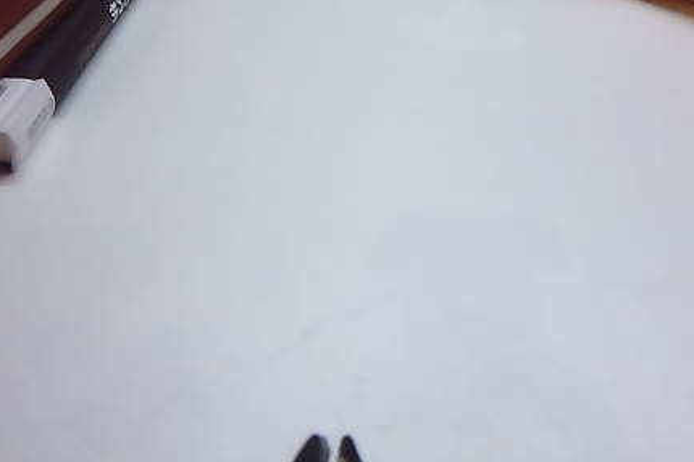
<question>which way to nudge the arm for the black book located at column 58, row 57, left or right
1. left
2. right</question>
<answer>1</answer>
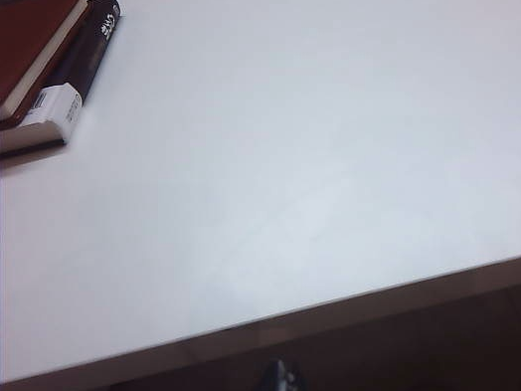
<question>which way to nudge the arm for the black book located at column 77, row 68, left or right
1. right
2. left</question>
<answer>2</answer>
